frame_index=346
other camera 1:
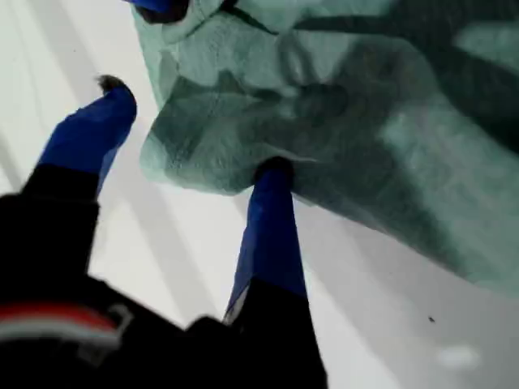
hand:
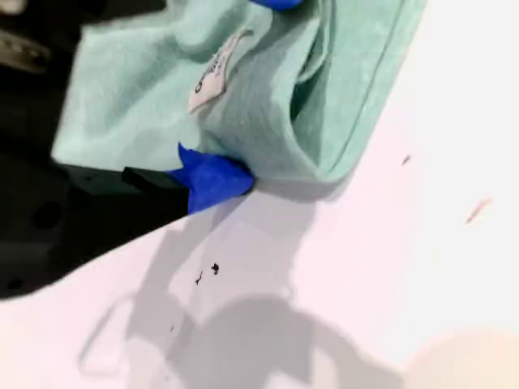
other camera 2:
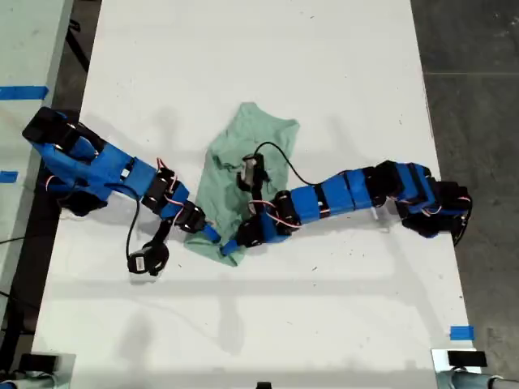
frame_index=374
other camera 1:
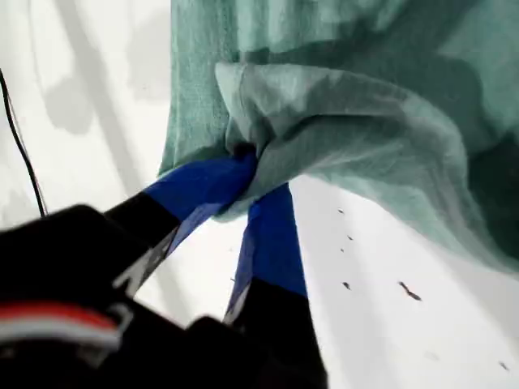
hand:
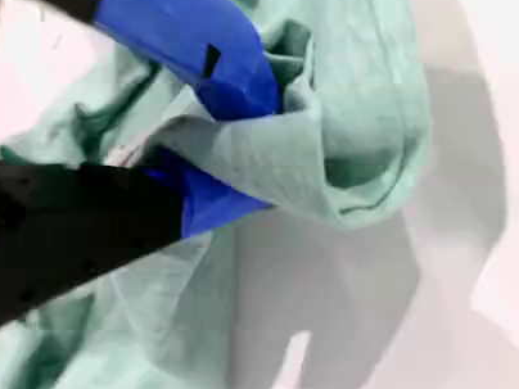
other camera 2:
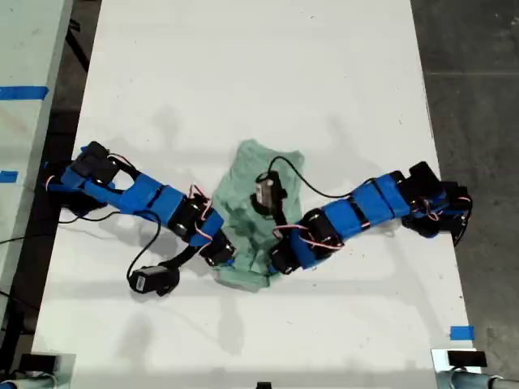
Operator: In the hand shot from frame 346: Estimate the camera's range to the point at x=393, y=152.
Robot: 109mm
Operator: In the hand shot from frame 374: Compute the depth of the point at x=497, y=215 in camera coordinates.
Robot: 126mm
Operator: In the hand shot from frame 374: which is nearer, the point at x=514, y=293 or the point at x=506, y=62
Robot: The point at x=514, y=293
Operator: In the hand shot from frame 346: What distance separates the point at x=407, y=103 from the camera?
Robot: 111mm
